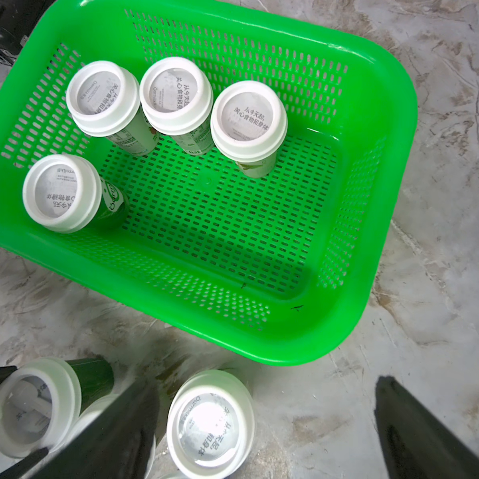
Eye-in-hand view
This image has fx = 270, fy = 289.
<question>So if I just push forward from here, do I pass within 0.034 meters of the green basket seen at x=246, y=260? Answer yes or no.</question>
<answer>No.</answer>
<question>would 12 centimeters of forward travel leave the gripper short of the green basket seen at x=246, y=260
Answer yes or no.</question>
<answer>Yes.</answer>
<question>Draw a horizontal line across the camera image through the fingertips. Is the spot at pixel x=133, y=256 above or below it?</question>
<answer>Above.</answer>
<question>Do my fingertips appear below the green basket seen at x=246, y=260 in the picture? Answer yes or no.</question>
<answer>Yes.</answer>
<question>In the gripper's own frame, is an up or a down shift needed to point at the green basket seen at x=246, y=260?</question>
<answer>Down.</answer>
